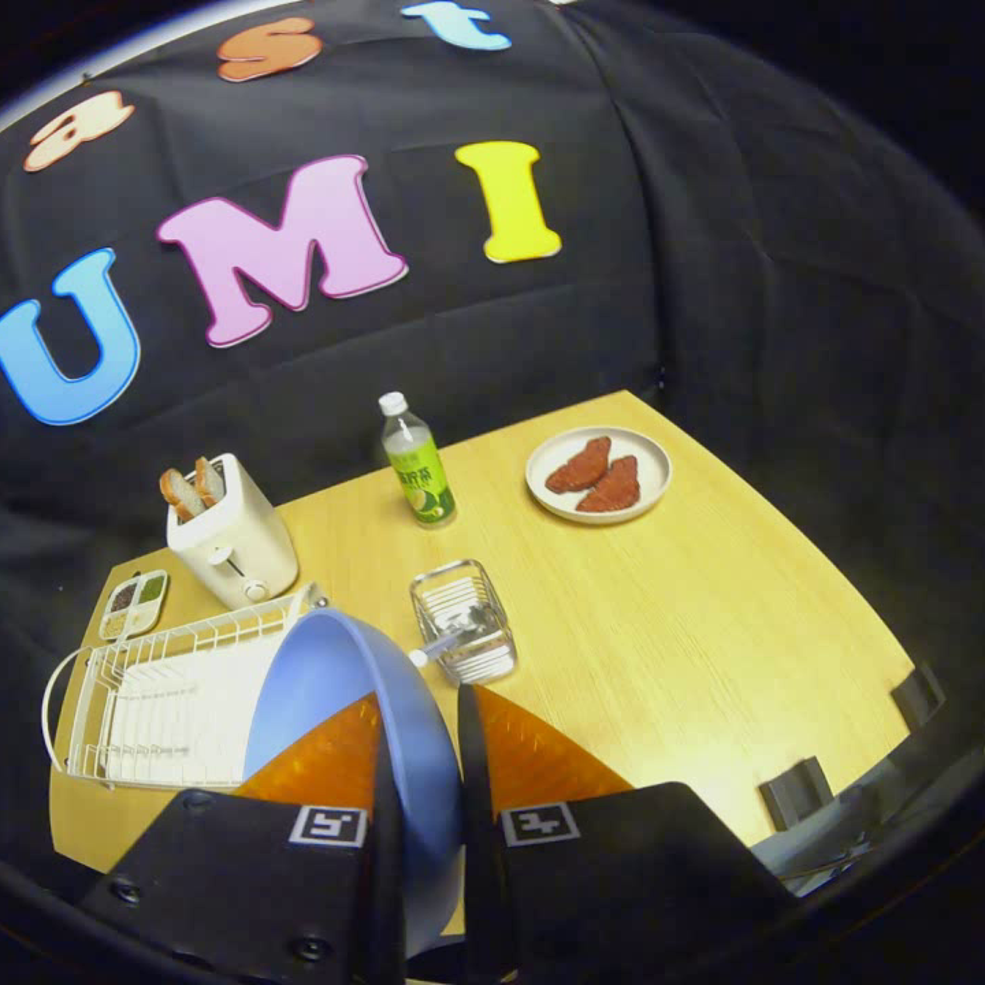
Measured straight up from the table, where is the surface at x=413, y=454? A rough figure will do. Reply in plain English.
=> It's 0.14 m up.
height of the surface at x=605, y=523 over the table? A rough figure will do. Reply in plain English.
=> It's 0.00 m up.
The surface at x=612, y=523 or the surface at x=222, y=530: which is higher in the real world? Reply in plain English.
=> The surface at x=222, y=530 is higher.
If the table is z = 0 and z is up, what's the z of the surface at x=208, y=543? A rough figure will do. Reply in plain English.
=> It's 0.15 m up.
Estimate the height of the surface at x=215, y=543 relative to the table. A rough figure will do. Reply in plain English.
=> It's 0.15 m up.
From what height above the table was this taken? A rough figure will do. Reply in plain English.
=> It's 0.41 m up.
